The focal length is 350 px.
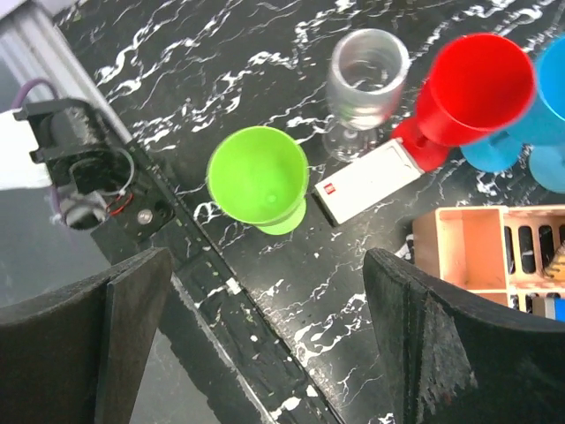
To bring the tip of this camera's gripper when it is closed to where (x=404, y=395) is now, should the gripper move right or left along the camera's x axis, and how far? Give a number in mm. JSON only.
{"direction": "right", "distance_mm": 45}

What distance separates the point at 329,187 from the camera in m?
0.415

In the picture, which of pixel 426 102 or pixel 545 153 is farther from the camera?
pixel 545 153

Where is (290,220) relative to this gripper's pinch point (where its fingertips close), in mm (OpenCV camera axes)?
(18, -10, 289)

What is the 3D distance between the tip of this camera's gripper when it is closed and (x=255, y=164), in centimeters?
20.6

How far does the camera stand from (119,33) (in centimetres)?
50.6

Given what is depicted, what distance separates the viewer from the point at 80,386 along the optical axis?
0.271 ft

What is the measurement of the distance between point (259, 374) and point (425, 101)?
359 mm

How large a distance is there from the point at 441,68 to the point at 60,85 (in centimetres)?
51.3

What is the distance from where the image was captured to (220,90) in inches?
18.89

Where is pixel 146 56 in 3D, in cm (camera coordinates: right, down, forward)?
(-19.7, -23.0, 49.7)

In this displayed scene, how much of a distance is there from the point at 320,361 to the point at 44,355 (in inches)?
15.58

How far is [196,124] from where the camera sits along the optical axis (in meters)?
0.477

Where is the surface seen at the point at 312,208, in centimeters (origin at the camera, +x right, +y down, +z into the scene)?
(3.7, -0.9, 44.8)

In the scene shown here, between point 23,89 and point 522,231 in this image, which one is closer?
point 522,231

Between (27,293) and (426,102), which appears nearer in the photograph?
(426,102)

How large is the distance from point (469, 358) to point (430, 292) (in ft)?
0.075

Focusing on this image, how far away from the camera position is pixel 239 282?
45.0 cm

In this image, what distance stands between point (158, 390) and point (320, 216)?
302 millimetres

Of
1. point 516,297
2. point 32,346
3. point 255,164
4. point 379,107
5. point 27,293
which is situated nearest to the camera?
point 32,346

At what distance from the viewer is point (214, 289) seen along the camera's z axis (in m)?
0.449

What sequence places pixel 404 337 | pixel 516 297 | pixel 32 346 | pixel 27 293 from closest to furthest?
pixel 32 346 → pixel 404 337 → pixel 516 297 → pixel 27 293

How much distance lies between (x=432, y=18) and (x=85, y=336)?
0.544 m

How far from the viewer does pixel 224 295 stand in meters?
0.446

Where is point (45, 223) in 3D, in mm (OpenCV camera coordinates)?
(-333, 11, 481)

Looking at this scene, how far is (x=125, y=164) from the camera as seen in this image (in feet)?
1.463

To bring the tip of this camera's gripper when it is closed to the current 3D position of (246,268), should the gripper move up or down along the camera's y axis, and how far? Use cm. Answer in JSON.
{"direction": "down", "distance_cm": 5.1}
